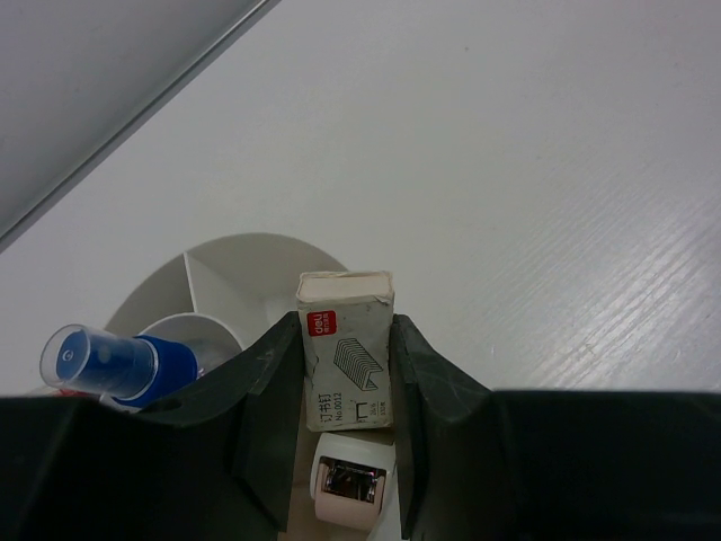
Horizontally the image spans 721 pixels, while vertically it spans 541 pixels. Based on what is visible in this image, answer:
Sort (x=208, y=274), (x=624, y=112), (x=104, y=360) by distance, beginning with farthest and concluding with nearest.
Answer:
(x=624, y=112) > (x=208, y=274) > (x=104, y=360)

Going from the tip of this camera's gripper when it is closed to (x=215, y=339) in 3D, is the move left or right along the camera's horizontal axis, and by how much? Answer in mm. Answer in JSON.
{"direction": "left", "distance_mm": 45}

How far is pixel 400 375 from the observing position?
0.301 ft

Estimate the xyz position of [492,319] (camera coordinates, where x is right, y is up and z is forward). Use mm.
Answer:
(69, -23, 236)

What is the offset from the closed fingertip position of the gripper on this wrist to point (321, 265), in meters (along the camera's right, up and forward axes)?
(-0.011, 0.021, 0.029)

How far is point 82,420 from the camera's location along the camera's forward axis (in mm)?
34

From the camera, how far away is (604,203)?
23.9cm

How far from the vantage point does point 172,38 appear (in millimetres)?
426

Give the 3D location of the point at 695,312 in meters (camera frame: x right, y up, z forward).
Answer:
(0.158, -0.017, 0.207)

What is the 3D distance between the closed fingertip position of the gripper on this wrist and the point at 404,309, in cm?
10.8

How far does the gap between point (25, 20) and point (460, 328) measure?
1.375 feet

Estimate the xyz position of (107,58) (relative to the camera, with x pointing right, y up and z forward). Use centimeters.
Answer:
(-23.7, 20.2, 40.3)

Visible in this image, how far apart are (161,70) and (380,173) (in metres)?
0.292

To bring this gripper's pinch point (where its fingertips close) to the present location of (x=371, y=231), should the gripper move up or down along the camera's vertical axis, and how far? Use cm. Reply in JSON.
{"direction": "up", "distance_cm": 4.5}

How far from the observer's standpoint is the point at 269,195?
31.5cm

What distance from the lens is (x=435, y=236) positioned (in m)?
0.264

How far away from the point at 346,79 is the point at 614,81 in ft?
0.595

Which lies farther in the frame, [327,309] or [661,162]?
[661,162]

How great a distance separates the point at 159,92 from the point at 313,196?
24.6cm

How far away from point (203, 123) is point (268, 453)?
0.352 meters

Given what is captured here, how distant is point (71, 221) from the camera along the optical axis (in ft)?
1.226

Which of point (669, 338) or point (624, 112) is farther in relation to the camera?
point (624, 112)

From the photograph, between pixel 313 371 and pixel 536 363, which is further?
pixel 536 363

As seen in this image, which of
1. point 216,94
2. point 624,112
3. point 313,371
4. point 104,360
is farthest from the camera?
point 216,94

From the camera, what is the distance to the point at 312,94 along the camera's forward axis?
33.8 centimetres

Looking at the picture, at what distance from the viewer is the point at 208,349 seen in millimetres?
150

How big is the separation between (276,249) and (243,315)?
0.033 metres
